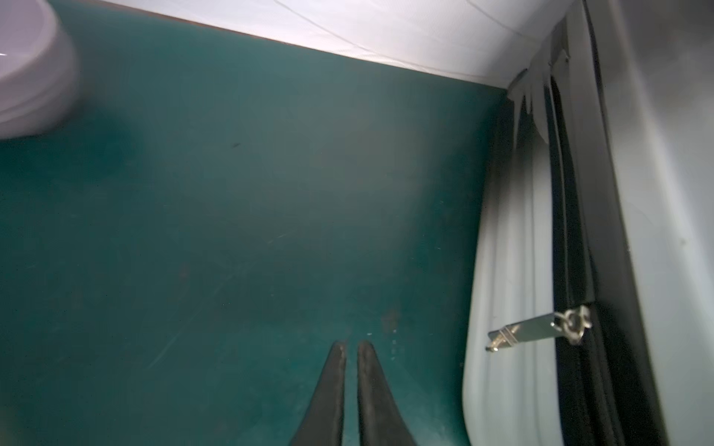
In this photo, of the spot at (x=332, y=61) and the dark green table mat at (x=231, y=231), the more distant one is the spot at (x=332, y=61).
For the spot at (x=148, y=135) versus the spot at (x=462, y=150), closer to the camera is the spot at (x=148, y=135).
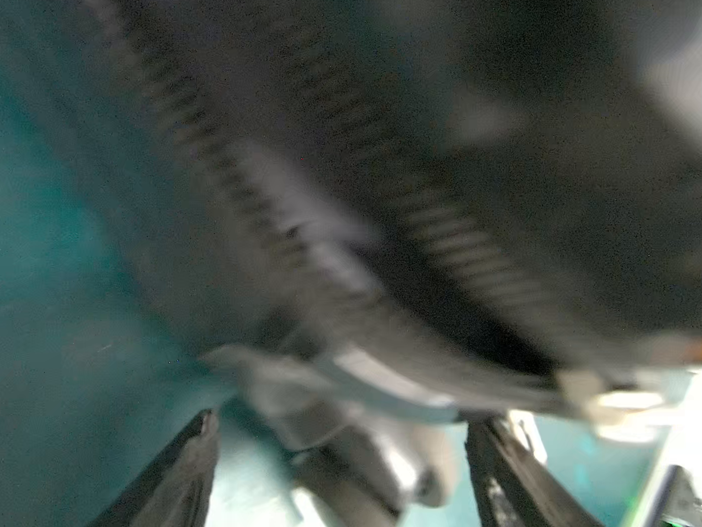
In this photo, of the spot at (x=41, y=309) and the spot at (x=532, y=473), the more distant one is the spot at (x=41, y=309).
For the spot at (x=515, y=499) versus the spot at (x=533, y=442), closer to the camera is the spot at (x=515, y=499).
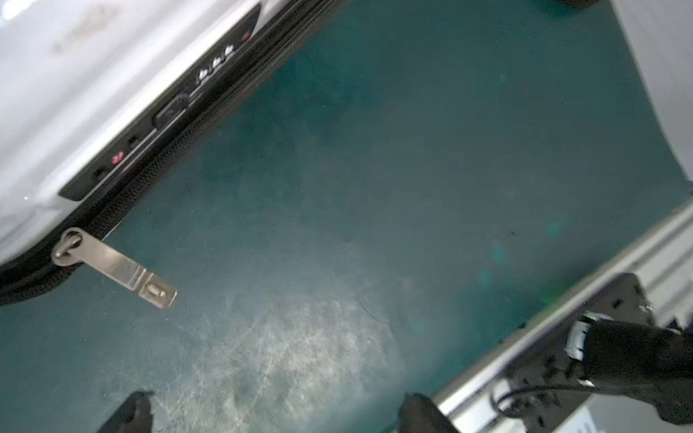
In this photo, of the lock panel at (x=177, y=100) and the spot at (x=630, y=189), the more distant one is the spot at (x=630, y=189).
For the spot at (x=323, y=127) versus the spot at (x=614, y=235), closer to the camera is the spot at (x=323, y=127).
